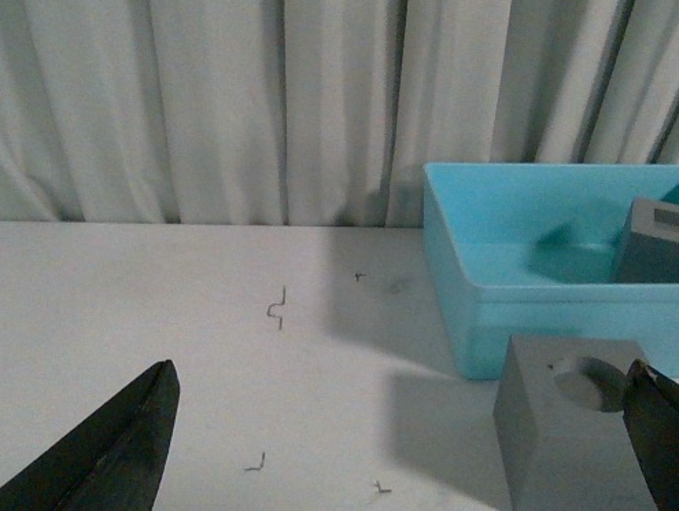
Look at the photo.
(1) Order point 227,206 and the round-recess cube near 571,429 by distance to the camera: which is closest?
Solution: The round-recess cube near 571,429 is the nearer one.
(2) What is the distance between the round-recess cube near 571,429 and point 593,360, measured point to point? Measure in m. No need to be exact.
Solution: Approximately 0.07m.
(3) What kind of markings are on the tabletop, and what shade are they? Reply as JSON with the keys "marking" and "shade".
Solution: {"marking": "short, crooked lines", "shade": "dark"}
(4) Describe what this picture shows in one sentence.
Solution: Two dark gripper fingers reach over a pale table with a grey block that has a round recess, next to a light blue bin holding another grey block, with a pale curtain behind.
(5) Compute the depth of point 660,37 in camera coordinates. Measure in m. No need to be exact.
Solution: 0.55m, roughly.
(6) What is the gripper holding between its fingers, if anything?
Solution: Nothing, the fingers are open.
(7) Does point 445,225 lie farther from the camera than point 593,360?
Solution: yes
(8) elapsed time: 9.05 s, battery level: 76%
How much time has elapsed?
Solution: The elapsed time is 9.05 s.
